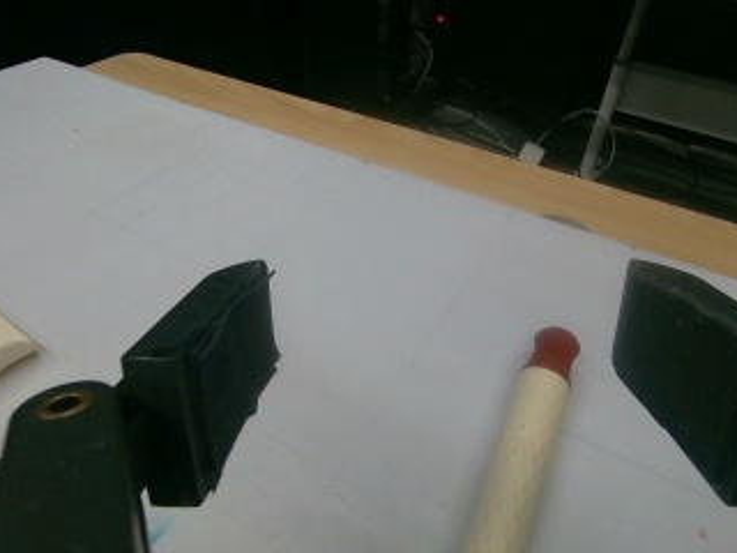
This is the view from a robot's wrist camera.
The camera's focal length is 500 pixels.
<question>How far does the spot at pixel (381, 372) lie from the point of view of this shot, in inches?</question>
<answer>The depth is 9.6 inches.</answer>
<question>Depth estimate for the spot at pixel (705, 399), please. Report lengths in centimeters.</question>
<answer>It's about 7.3 centimeters away.</answer>
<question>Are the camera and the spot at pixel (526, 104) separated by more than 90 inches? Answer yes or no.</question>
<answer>No</answer>
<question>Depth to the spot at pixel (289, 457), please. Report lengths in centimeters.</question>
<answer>Somewhere near 21.3 centimeters.</answer>
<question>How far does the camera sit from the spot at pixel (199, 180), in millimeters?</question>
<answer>I'd estimate 368 millimeters.</answer>
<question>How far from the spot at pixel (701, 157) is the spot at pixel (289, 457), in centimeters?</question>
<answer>That's roughly 190.5 centimeters.</answer>
